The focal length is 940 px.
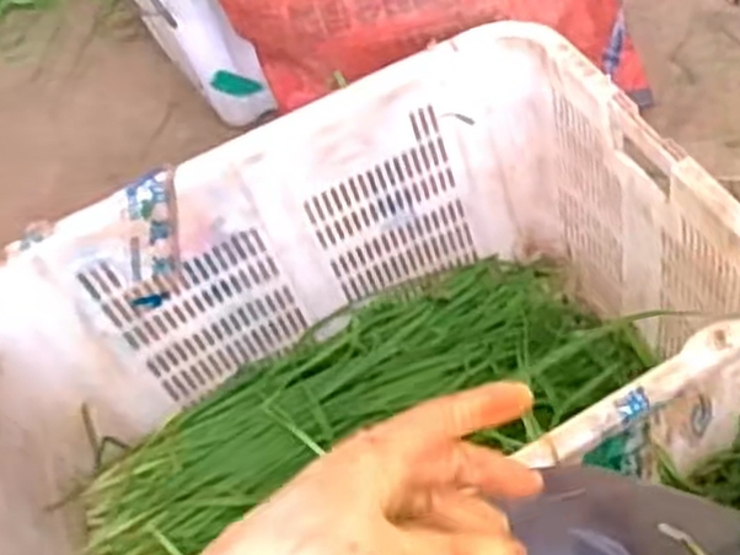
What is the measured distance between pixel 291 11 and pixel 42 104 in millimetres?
602

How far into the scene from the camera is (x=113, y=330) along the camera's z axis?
104.1cm

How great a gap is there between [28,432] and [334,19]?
619 mm

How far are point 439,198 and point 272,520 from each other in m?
0.783

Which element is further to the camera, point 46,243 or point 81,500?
point 81,500

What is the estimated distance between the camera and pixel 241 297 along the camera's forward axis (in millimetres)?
1110

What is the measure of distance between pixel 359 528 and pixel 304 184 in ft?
2.243

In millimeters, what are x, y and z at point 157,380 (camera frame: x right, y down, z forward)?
(-230, 112, 1122)

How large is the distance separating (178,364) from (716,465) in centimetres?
60.6

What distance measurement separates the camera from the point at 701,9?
1.475 meters

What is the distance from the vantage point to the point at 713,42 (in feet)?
4.701

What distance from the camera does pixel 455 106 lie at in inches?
40.54

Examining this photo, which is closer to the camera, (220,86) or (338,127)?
(338,127)

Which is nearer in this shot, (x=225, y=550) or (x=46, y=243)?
(x=225, y=550)

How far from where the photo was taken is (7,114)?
5.391 ft

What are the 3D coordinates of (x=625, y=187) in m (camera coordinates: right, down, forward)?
(0.265, -0.094, 0.939)

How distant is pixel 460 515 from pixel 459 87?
2.136ft

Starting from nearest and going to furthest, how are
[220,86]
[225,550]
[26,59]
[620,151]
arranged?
1. [225,550]
2. [620,151]
3. [220,86]
4. [26,59]

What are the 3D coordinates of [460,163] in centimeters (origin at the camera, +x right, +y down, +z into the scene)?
(10.7, -13.4, 108.5)

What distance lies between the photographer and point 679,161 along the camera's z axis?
803mm

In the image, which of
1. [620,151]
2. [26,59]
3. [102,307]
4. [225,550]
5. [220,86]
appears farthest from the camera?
[26,59]

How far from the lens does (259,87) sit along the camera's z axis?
143.2cm

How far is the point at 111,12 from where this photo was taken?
5.654ft
